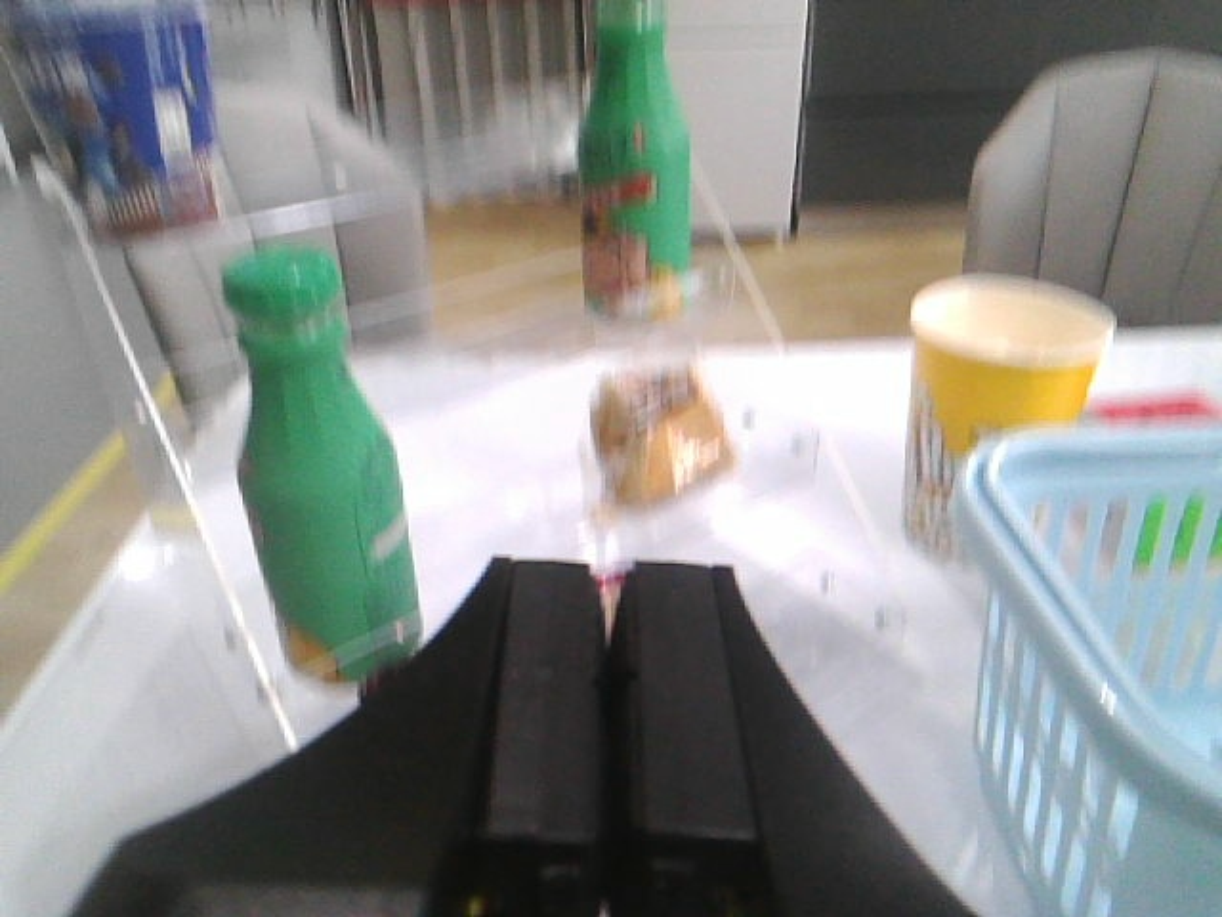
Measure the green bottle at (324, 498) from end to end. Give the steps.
Physical span: about 19.1 cm
Endpoints: (259, 250), (370, 673)
Span in the image = sqrt((370 - 259)^2 + (673 - 250)^2) = 437 px
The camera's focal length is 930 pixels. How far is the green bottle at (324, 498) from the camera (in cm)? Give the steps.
Distance = focal length * physical span / span in the image = 930 * 19.1 / 437 = 40.6 cm
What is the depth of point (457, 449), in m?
0.815
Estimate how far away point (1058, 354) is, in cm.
55.6
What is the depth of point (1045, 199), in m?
1.633
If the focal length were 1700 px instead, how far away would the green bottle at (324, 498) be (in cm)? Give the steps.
Distance = focal length * physical span / span in the image = 1700 * 19.1 / 437 = 74.3 cm
